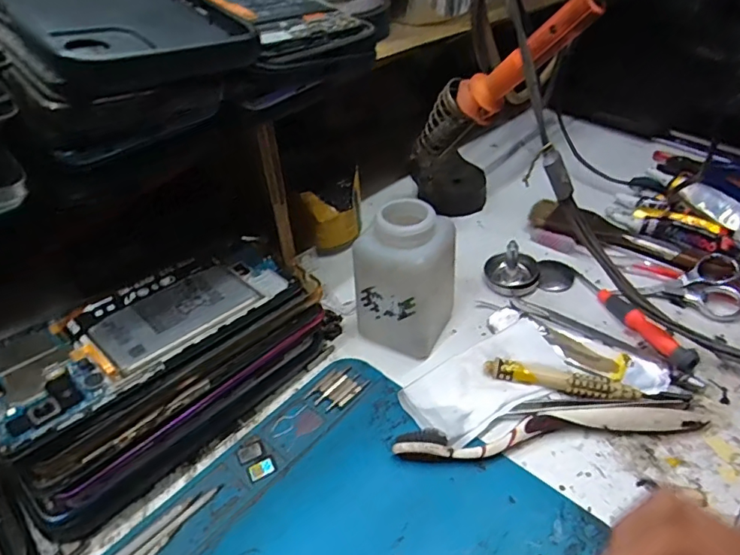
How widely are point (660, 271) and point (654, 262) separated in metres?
0.01

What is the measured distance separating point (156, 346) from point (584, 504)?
0.754 feet

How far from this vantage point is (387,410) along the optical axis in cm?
31.1

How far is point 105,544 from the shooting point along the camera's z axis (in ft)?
0.87

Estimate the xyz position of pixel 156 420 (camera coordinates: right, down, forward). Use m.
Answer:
(-0.102, 0.069, 0.257)

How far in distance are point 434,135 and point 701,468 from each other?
0.948 ft

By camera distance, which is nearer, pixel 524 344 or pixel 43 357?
pixel 43 357

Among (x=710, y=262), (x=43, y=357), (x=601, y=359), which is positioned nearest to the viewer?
(x=43, y=357)

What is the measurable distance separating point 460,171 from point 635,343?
22.6 cm

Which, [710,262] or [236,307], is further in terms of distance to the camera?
[710,262]

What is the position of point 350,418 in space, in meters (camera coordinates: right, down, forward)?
(-0.011, 0.083, 0.307)

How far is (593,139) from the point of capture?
591mm

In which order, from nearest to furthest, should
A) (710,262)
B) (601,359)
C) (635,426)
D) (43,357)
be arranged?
(43,357) → (635,426) → (601,359) → (710,262)

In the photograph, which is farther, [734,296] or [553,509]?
[734,296]

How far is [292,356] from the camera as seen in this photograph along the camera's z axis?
12.76 inches

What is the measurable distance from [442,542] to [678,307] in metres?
0.24

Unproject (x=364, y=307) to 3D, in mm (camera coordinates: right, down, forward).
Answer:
(-3, 19, 336)

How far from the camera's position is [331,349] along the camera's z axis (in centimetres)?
35.2

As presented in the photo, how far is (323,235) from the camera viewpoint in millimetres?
408

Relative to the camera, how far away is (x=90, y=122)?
216 millimetres

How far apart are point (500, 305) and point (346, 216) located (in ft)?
0.45

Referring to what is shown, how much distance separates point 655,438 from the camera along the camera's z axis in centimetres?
28.5

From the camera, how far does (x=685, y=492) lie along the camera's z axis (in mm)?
264
